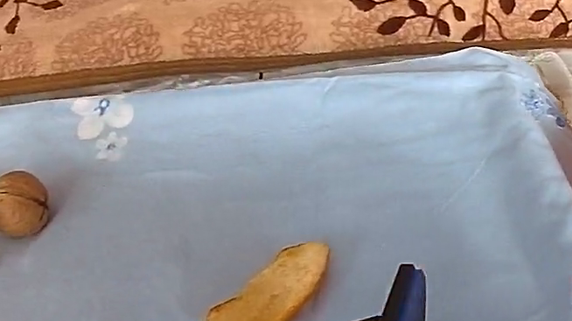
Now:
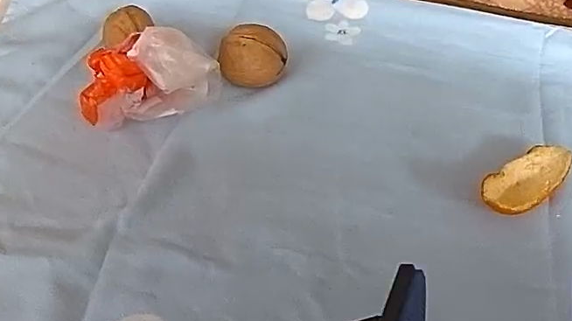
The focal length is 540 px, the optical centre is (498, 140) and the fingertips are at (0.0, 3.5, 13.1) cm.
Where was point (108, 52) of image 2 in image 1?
out of view
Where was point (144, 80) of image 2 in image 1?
out of view
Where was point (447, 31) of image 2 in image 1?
[213, 115]
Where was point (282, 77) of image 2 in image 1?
[50, 218]
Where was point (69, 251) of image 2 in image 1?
out of view
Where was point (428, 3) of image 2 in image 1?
[199, 86]
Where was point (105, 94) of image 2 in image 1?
out of view
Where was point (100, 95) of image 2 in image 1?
out of view
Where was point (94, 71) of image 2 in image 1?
out of view
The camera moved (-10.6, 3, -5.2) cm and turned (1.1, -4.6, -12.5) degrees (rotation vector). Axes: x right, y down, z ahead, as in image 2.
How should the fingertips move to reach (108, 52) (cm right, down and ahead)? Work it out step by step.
Same point in image 1: out of view, so can't triangulate
Depth ≈ 20.3 cm
Right of the camera ≈ -18.4 cm
Down from the camera ≈ -4.1 cm
Offset = (right, down, depth) − fingertips = (-18.4, -4.1, 20.3) − (0.0, 3.5, 13.1) = (-18.4, -7.6, 7.2) cm
Would the fingertips close on that exact spot? no
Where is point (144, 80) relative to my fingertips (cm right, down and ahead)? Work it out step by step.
Same point in image 1: out of view, so can't triangulate
Depth ≈ 21.6 cm
Right of the camera ≈ -16.9 cm
Down from the camera ≈ -2.8 cm
Offset = (right, down, depth) − fingertips = (-16.9, -2.8, 21.6) − (0.0, 3.5, 13.1) = (-16.9, -6.3, 8.5) cm
Would the fingertips close on that exact spot? no
